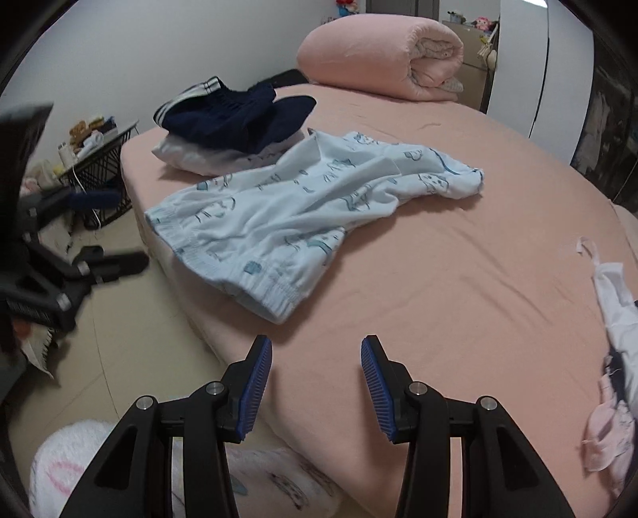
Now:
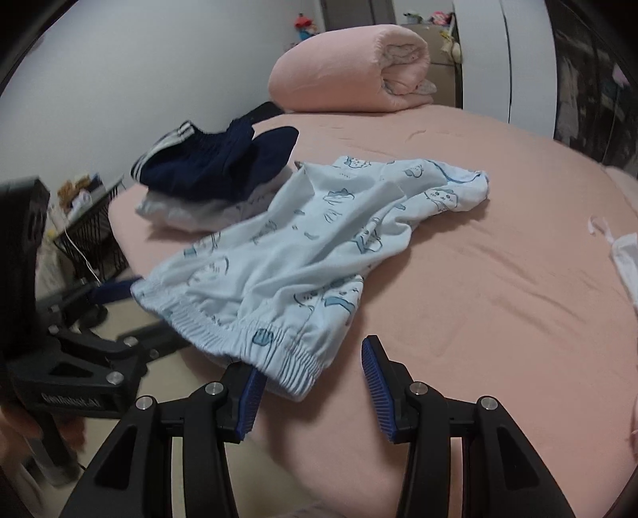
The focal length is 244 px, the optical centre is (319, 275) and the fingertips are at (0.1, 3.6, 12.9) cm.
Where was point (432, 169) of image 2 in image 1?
[432, 157]
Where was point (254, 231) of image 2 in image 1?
[260, 180]
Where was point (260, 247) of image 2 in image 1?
[263, 193]
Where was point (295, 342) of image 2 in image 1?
[278, 274]
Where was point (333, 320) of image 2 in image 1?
[312, 258]
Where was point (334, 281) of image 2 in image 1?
[320, 229]
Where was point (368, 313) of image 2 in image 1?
[345, 260]
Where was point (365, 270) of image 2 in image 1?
[350, 225]
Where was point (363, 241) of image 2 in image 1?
[352, 201]
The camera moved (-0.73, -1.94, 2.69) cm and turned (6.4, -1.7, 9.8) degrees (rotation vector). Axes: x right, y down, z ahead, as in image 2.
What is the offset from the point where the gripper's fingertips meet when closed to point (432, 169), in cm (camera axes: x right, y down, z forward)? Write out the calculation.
Same point in image 1: (432, 157)
Lens distortion: too large to triangulate
Depth by eye ≈ 23.5 cm
Right of the camera ≈ 12.8 cm
Down from the camera ≈ -12.0 cm
Offset = (right, down, depth) - fingertips = (12.8, -12.0, 23.5) - (0.1, 3.6, 12.9) = (12.7, -15.6, 10.6) cm
Is that point where the fingertips would close? no
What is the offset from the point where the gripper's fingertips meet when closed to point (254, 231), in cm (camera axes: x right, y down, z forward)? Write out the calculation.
Same point in image 1: (260, 180)
Lens distortion: too large to triangulate
Depth by eye ≈ 19.4 cm
Right of the camera ≈ -5.4 cm
Down from the camera ≈ -3.6 cm
Offset = (right, down, depth) - fingertips = (-5.4, -3.6, 19.4) - (0.1, 3.6, 12.9) = (-5.5, -7.2, 6.5) cm
Is that point where the fingertips would close? no
